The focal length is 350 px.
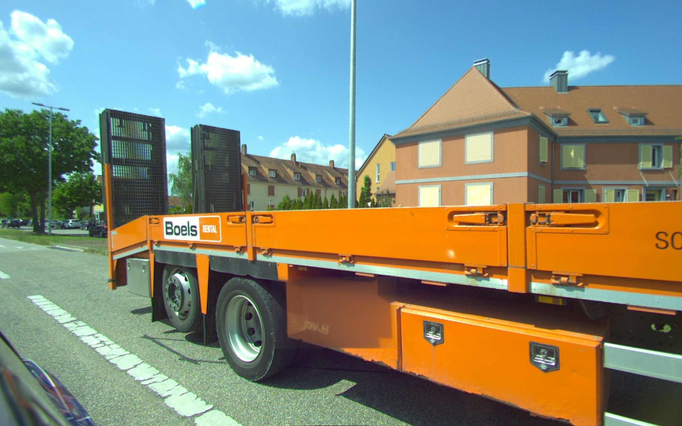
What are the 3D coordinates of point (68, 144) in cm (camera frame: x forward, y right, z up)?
(2974, -2242, 551)

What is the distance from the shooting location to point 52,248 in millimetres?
18464

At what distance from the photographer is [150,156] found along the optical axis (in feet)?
19.9

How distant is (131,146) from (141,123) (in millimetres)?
434

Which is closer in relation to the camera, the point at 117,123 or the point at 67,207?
the point at 117,123

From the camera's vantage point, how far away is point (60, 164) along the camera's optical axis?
30.7 meters

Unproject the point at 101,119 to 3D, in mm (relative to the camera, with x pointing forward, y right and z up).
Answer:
(5690, -3763, 1442)

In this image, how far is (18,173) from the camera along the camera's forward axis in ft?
103

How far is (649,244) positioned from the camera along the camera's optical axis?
1380mm

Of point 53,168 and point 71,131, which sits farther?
point 71,131

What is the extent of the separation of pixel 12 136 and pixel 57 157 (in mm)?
3483

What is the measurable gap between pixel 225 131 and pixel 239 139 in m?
0.32

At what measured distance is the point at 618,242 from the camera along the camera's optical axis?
1.42 m

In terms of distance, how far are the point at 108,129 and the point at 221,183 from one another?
208cm

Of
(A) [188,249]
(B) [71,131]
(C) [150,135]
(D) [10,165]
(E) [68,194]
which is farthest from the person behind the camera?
(E) [68,194]

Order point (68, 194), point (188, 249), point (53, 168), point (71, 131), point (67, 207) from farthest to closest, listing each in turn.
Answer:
1. point (67, 207)
2. point (68, 194)
3. point (71, 131)
4. point (53, 168)
5. point (188, 249)

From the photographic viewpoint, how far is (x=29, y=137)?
2984cm

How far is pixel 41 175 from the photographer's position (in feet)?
96.7

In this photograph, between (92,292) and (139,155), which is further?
(92,292)

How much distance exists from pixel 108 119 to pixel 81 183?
2662 inches

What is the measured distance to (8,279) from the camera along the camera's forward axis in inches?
360

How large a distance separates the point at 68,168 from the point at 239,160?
3163 centimetres

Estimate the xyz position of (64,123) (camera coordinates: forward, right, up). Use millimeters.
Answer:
(31051, -23759, 7518)
